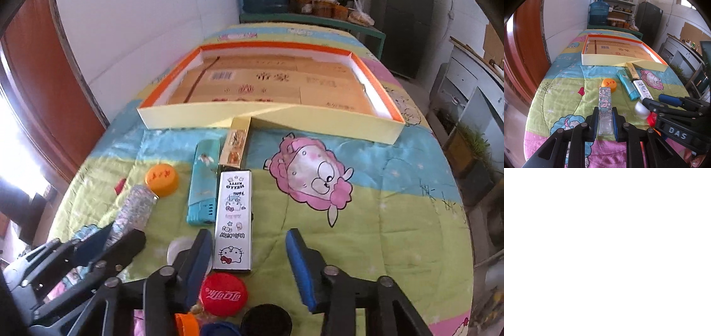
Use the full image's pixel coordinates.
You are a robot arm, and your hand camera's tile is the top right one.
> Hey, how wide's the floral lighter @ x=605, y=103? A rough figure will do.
19 mm
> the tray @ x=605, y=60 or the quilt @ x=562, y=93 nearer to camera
The quilt
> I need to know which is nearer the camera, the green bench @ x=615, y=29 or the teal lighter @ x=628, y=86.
The teal lighter
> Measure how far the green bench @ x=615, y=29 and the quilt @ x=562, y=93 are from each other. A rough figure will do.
1110 mm
